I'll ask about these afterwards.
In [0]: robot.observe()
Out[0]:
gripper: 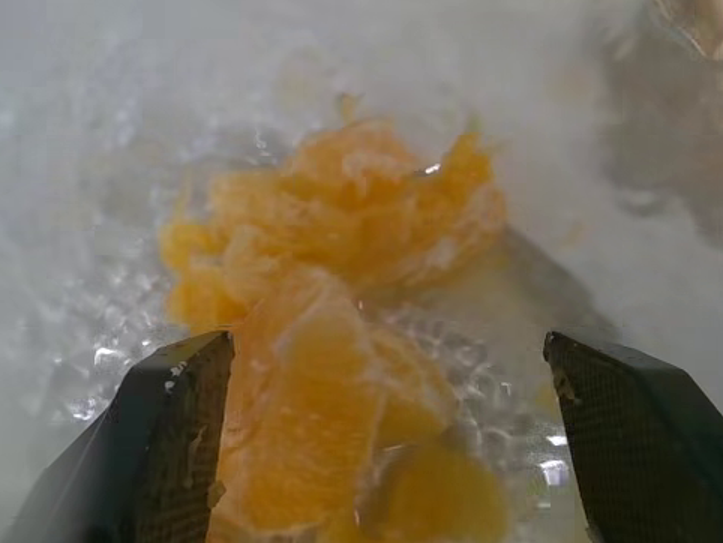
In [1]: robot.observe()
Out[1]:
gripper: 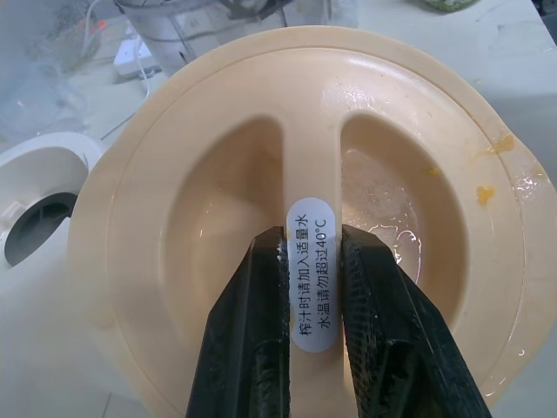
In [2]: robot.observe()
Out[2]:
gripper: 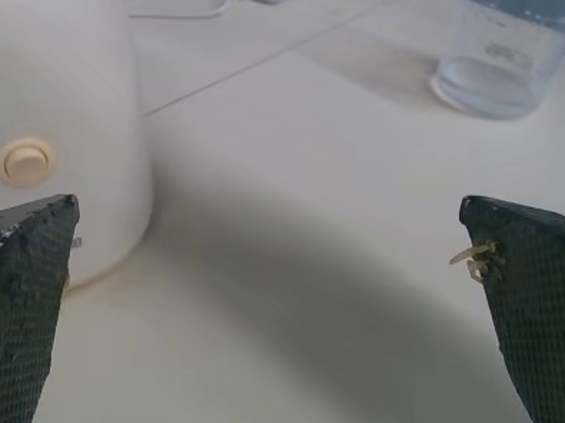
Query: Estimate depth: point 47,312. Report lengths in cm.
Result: 8.1
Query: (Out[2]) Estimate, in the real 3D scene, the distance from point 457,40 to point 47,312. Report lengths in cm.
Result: 42.0
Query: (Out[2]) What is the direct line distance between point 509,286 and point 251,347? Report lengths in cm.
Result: 17.7
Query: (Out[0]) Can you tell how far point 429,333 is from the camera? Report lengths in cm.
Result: 12.8
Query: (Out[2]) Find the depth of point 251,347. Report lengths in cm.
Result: 25.3
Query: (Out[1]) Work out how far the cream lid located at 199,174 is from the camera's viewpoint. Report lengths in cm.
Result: 10.8
